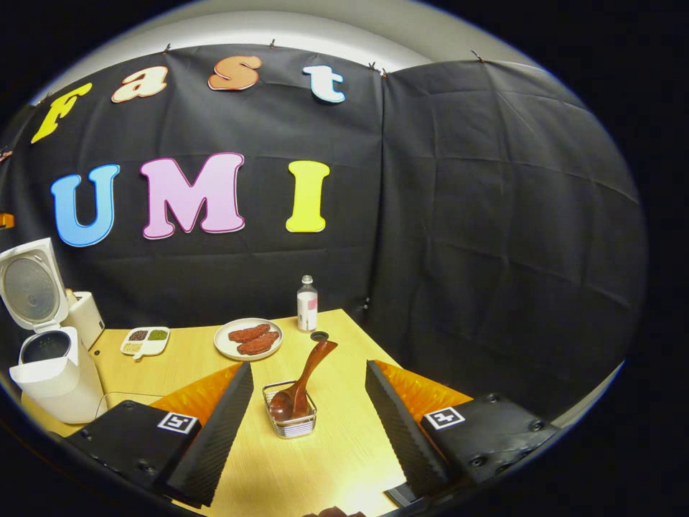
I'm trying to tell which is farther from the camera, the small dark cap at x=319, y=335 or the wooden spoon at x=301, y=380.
small dark cap
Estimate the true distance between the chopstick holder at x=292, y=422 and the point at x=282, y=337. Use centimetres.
34.4
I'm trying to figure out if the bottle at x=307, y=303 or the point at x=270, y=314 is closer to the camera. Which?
bottle at x=307, y=303
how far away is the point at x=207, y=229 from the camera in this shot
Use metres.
0.657
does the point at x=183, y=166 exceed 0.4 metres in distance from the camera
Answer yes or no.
yes
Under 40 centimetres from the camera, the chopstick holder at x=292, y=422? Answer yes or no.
yes
